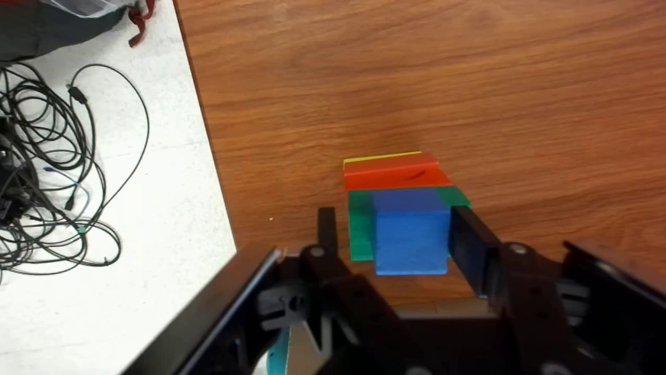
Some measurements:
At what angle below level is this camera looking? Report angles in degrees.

73°

